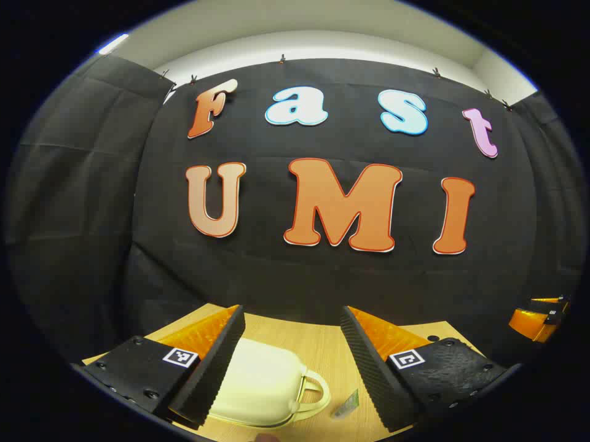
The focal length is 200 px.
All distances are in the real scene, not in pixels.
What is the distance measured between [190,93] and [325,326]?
1.514m

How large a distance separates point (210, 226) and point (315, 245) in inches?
17.06

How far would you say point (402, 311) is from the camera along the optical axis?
62.4cm

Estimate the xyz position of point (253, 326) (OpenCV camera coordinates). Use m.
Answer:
(-0.172, 0.498, 0.693)

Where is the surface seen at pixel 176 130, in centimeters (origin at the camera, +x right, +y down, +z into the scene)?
(-61.9, -54.4, 79.3)

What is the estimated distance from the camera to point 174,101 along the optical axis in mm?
791

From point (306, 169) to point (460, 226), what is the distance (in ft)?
1.913

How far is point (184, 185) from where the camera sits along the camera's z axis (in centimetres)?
78.4

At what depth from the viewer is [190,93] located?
0.768 metres

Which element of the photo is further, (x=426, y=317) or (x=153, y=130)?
(x=153, y=130)

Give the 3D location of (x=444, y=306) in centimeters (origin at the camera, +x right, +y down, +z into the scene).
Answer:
(59.4, 38.2, 53.8)

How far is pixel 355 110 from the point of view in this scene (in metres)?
0.584

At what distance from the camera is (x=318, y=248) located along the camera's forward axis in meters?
0.668

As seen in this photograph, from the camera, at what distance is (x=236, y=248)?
0.745 metres

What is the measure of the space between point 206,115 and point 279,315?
108.1cm

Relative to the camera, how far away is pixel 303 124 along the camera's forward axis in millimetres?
630

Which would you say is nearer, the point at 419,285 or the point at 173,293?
the point at 419,285

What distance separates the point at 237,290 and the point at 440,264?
81.6 centimetres

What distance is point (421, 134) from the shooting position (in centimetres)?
53.4

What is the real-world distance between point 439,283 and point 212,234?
925mm
